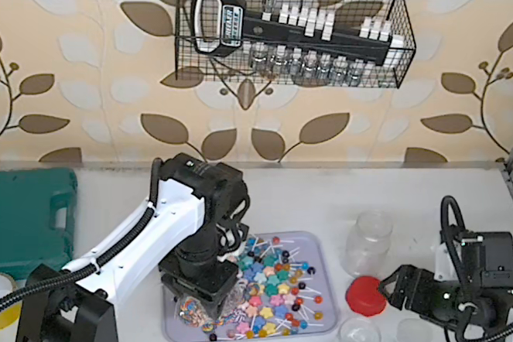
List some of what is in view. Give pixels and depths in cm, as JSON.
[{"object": "clear jar colourful candies", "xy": [359, 337], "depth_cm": 86.1}, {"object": "clear candy jar", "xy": [367, 243], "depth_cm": 97.5}, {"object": "black socket set rail", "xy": [221, 18], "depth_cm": 86.7}]
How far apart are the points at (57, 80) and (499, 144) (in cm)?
93.2
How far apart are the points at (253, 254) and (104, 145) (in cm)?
41.8
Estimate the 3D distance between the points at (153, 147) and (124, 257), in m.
0.677
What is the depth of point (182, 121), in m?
1.180
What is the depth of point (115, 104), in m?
1.142
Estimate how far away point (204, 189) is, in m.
0.654
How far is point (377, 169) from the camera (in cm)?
122.1
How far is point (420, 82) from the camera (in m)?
1.103
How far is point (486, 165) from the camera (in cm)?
124.8
